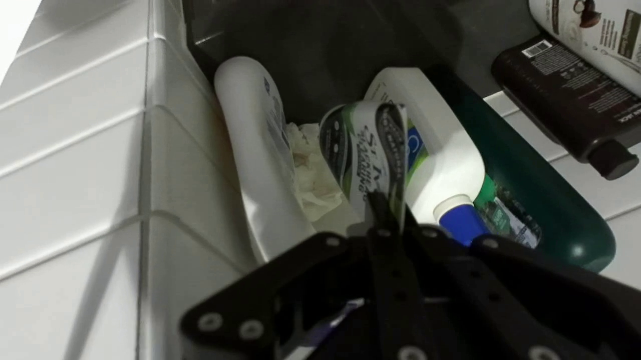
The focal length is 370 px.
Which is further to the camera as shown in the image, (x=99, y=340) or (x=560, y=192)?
(x=560, y=192)

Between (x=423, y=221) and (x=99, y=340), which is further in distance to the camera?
(x=423, y=221)

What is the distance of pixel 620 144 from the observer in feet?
1.009

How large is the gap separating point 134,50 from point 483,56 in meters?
0.337

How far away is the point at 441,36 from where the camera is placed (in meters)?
0.358

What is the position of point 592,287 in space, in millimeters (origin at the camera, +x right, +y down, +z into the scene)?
(73, 29, 99)

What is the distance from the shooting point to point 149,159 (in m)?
0.174

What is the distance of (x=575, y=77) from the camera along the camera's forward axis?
13.65 inches

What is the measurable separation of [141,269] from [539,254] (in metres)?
0.138

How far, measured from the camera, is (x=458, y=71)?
39.9 centimetres

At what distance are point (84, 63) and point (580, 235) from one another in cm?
35.8

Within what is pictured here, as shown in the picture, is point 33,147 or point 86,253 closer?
point 86,253

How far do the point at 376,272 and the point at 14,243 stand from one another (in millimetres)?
171

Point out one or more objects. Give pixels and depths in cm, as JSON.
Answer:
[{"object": "slim white bottle", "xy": [255, 144], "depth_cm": 23.1}]

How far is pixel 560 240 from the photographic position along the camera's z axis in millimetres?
249

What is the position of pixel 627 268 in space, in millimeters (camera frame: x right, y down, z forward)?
(255, 74, 306)

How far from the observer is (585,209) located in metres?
0.253

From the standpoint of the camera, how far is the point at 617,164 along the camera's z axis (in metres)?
0.300
